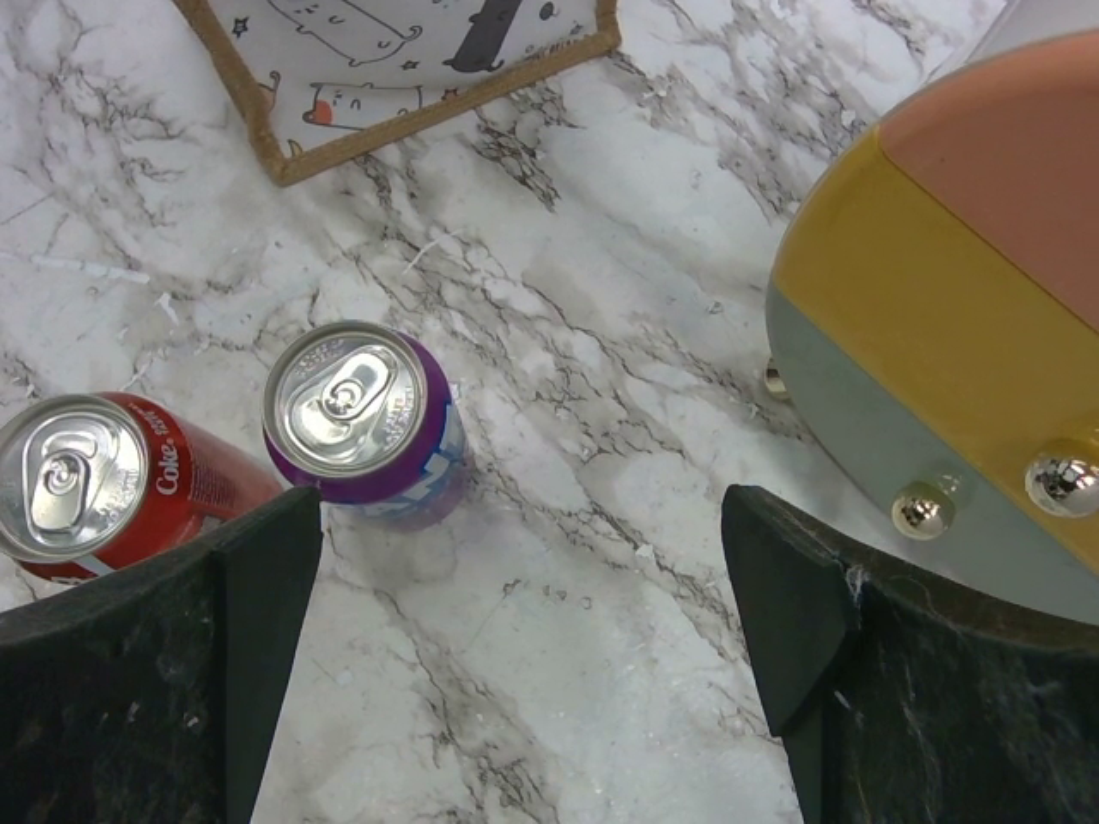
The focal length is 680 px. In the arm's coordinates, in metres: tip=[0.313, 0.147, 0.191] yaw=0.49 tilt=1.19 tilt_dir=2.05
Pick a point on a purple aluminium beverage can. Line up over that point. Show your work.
Purple aluminium beverage can: at (361, 416)
Going straight down, the gripper lands at: (520, 567)
Gap right in the picture ≈ -0.053 m
Gap up in the picture ≈ 0.039 m
Picture right, in the arm's axes = (cos(yaw), sin(yaw)) = (cos(0.49), sin(0.49)) = (0.882, 0.471)
Picture up, in the arm's axes = (-sin(yaw), cos(yaw)) = (-0.471, 0.882)
Move = gap right × picture right + gap up × picture up = -0.053 × (0.882, 0.471) + 0.039 × (-0.471, 0.882) = (-0.065, 0.009) m
New position = tip + move = (0.313, 0.147) + (-0.065, 0.009) = (0.248, 0.156) m
Distance to move = √((-0.065)² + 0.009²) = 0.066 m
Lined up before moving (within 0.02 m)? 0.066 ≥ 0.02, so no
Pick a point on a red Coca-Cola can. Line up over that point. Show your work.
Red Coca-Cola can: at (112, 481)
Going straight down, the gripper lands at: (520, 567)
Gap right in the picture ≈ -0.129 m
Gap up in the picture ≈ 0.017 m
Picture right, in the arm's axes = (cos(yaw), sin(yaw)) = (cos(0.49), sin(0.49)) = (0.882, 0.471)
Picture up, in the arm's axes = (-sin(yaw), cos(yaw)) = (-0.471, 0.882)
Move = gap right × picture right + gap up × picture up = -0.129 × (0.882, 0.471) + 0.017 × (-0.471, 0.882) = (-0.122, -0.046) m
New position = tip + move = (0.313, 0.147) + (-0.122, -0.046) = (0.191, 0.101) m
Distance to move = √((-0.122)² + (-0.046)²) = 0.130 m
Lined up before moving (within 0.02 m)? 0.130 ≥ 0.02, so no
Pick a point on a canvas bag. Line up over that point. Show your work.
Canvas bag: at (330, 81)
Going straight down, the gripper lands at: (520, 567)
Gap right in the picture ≈ -0.098 m
Gap up in the picture ≈ 0.238 m
Picture right, in the arm's axes = (cos(yaw), sin(yaw)) = (cos(0.49), sin(0.49)) = (0.882, 0.471)
Picture up, in the arm's axes = (-sin(yaw), cos(yaw)) = (-0.471, 0.882)
Move = gap right × picture right + gap up × picture up = -0.098 × (0.882, 0.471) + 0.238 × (-0.471, 0.882) = (-0.199, 0.164) m
New position = tip + move = (0.313, 0.147) + (-0.199, 0.164) = (0.114, 0.311) m
Distance to move = √((-0.199)² + 0.164²) = 0.258 m
Lined up before moving (within 0.02 m)? 0.258 ≥ 0.02, so no
